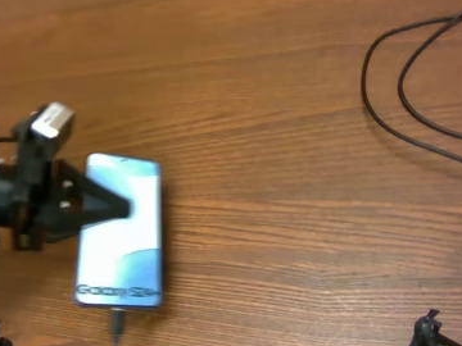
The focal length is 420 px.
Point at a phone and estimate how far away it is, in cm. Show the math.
Position in the image: (117, 281)
Edge pixels: (82, 230), (161, 230)
Apparent size = 161 - 82 = 79 px
True size: about 7.3 cm
Distance from the camera = focal length * true size / apparent size = 420 * 7.3 / 79 = 38.8 cm
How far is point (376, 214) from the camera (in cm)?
40.2
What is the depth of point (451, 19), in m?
0.487
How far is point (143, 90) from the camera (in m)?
0.577
